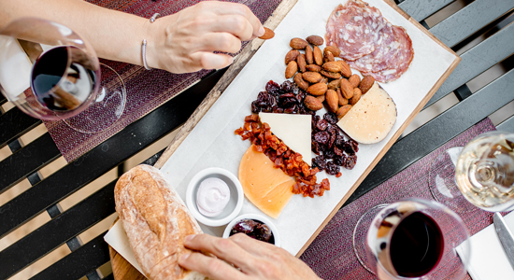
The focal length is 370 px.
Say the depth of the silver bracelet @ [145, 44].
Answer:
16 in
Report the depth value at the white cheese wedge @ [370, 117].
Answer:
19 in
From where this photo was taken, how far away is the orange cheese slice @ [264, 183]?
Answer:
19 in
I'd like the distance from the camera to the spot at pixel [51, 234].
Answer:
19 in
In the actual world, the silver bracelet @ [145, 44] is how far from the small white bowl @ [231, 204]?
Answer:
8 in
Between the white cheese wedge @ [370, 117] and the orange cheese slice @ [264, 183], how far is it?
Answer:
6 in
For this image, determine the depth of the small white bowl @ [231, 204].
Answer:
18 in
